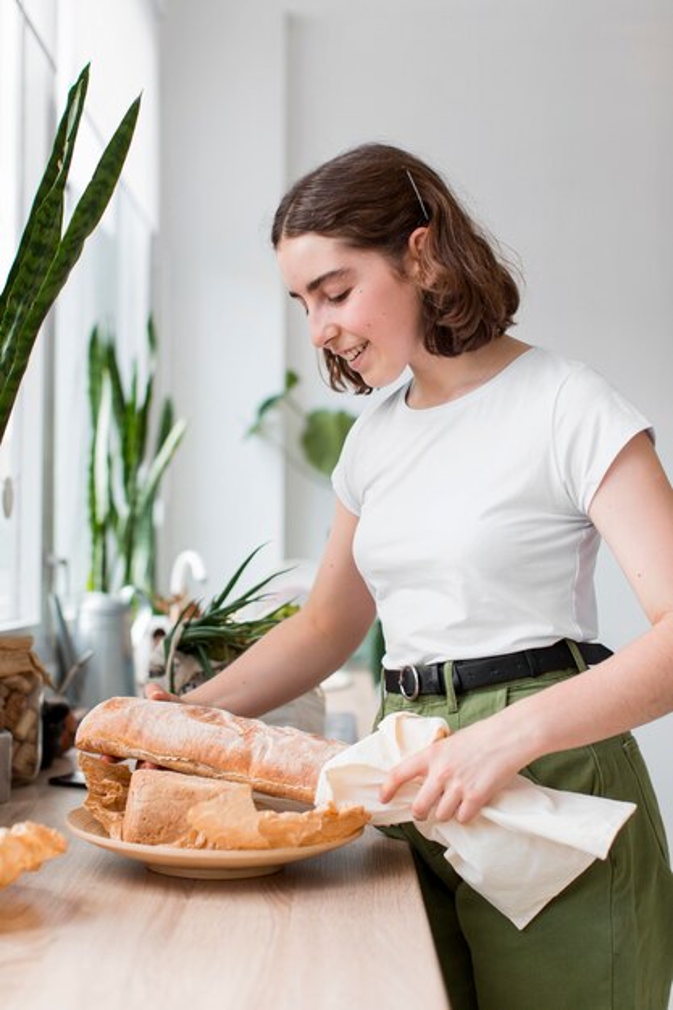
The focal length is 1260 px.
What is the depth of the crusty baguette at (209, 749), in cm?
124.2
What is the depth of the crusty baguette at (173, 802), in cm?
116.6
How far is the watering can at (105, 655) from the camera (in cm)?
258.8
